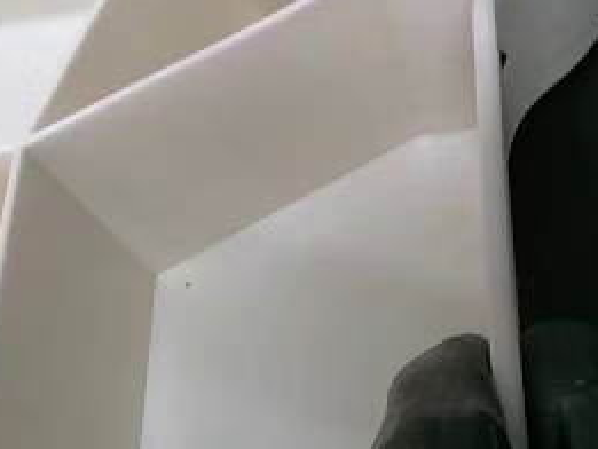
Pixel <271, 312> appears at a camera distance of 0.146 m.
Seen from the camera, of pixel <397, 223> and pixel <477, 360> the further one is pixel <397, 223>.
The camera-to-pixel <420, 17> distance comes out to 0.133 m.
